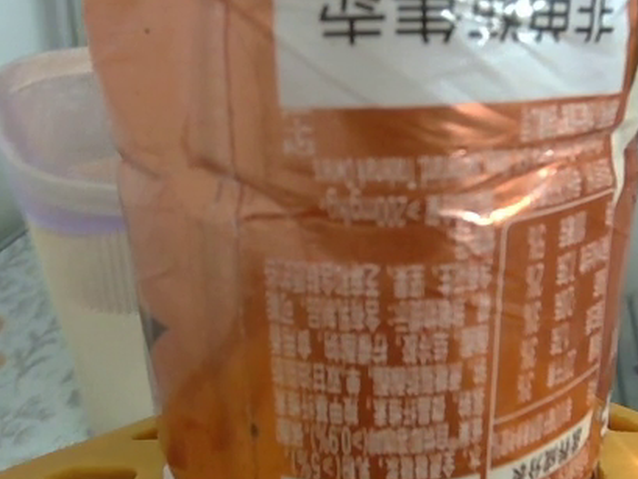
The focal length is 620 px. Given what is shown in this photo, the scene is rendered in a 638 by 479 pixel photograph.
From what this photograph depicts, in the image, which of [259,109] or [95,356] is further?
[95,356]

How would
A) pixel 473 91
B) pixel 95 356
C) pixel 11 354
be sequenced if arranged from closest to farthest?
pixel 473 91, pixel 95 356, pixel 11 354

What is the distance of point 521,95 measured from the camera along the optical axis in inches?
1.85

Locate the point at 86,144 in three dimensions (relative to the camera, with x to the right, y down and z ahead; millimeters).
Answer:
(-208, -86, 568)

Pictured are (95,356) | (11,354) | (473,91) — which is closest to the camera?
(473,91)

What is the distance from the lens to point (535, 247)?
0.166 feet

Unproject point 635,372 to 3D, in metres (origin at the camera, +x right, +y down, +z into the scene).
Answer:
(0.363, 0.152, 0.681)

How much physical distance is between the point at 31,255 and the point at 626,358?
723mm

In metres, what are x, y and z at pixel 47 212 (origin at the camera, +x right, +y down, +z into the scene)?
(-0.160, -0.016, 0.378)

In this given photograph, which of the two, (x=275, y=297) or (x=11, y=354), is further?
(x=11, y=354)

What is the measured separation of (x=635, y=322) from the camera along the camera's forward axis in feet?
2.475

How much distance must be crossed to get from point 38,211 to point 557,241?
380 millimetres

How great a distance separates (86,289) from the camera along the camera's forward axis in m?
0.414

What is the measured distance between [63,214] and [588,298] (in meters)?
0.365

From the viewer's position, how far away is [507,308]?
0.170 feet

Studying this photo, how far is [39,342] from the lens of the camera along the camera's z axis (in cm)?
66.2

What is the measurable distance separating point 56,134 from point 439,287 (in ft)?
1.797

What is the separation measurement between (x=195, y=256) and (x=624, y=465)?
53 millimetres

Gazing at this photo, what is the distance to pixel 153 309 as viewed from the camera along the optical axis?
62 mm

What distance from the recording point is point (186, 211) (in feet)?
0.181

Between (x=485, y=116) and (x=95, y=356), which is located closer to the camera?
(x=485, y=116)

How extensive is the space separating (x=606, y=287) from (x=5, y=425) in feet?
2.054

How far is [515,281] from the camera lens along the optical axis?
5.1cm
